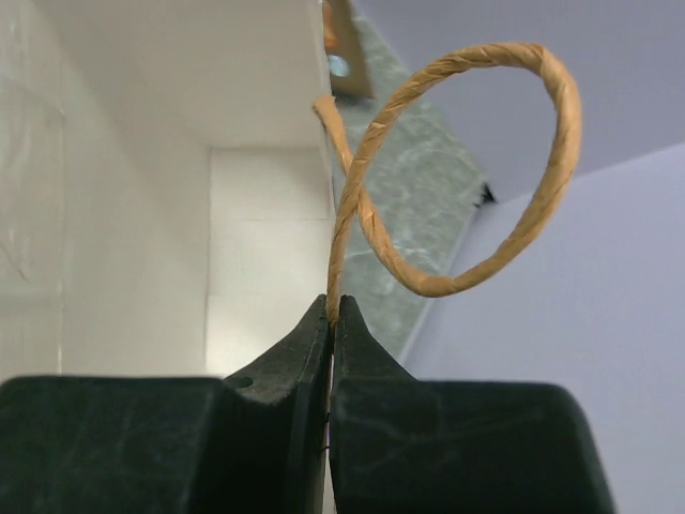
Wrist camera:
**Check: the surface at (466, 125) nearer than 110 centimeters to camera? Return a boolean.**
True

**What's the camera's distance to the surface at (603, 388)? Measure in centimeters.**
Approximately 36.7 centimeters

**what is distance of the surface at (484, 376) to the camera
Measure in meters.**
Approximately 0.469 meters

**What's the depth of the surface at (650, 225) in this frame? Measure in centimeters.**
Approximately 45.5 centimeters

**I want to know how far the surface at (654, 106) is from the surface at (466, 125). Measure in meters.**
Approximately 0.248 meters

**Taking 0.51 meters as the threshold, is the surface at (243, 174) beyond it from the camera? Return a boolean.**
False

